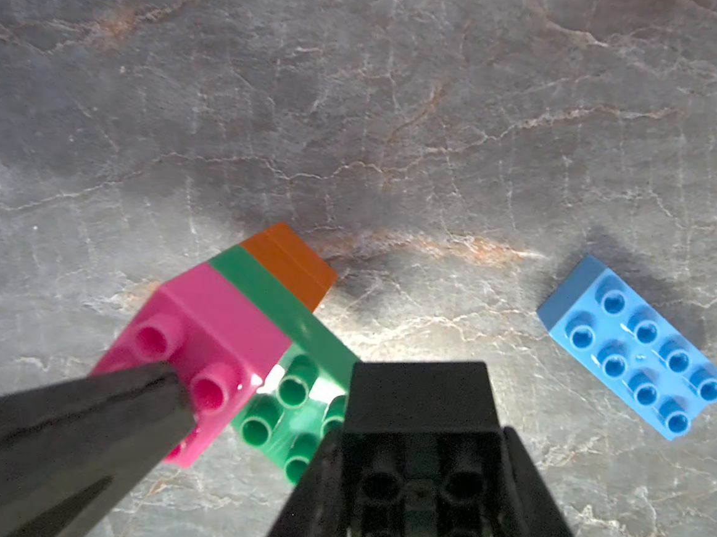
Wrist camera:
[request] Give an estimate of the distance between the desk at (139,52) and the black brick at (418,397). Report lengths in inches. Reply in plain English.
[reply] The distance of the desk at (139,52) from the black brick at (418,397) is about 6.2 in.
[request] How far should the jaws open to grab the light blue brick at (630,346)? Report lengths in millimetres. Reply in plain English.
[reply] The light blue brick at (630,346) measures 30 mm across.
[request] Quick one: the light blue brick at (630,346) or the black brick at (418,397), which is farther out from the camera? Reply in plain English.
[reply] Of the two, the black brick at (418,397) and the light blue brick at (630,346), the farther is the light blue brick.
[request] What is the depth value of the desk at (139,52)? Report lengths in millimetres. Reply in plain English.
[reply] From the viewpoint of this photo, the desk at (139,52) is 158 mm away.
